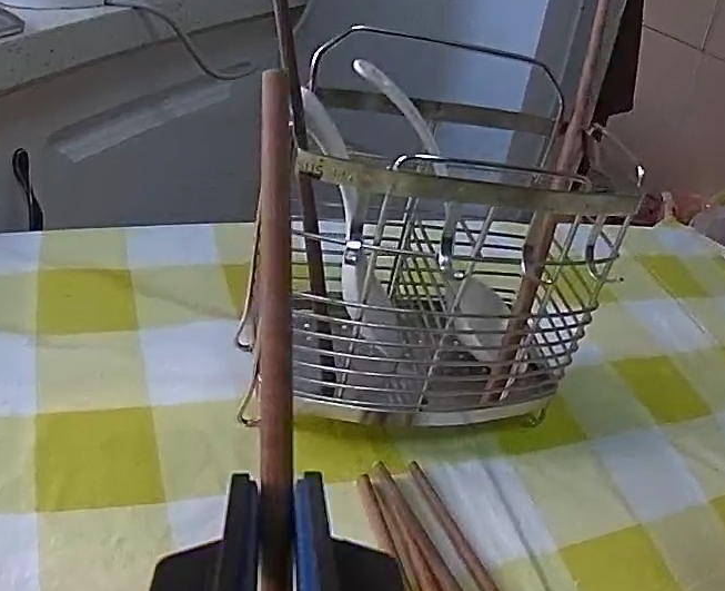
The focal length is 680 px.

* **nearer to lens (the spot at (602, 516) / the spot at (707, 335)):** spot at (602, 516)
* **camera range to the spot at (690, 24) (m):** 2.088
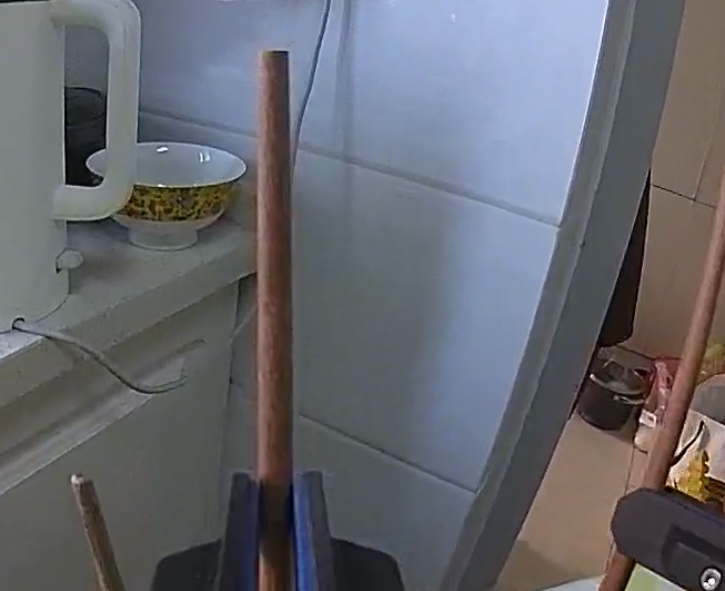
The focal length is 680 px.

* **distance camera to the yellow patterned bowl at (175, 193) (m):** 0.580
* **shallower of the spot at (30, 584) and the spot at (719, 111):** spot at (30, 584)
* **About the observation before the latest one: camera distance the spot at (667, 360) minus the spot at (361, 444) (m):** 0.115
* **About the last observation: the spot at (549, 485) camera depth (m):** 1.770
